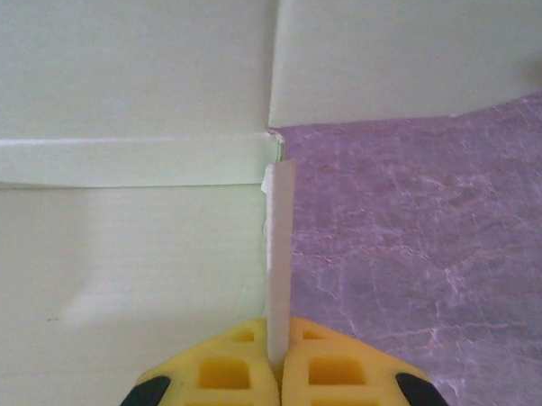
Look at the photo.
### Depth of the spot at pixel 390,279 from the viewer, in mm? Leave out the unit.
255

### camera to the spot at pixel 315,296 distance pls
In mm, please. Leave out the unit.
260

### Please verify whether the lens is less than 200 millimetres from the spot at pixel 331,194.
no

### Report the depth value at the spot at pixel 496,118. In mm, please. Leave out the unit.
305

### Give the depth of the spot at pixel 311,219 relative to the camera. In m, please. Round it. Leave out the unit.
0.29

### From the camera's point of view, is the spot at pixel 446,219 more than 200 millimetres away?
yes

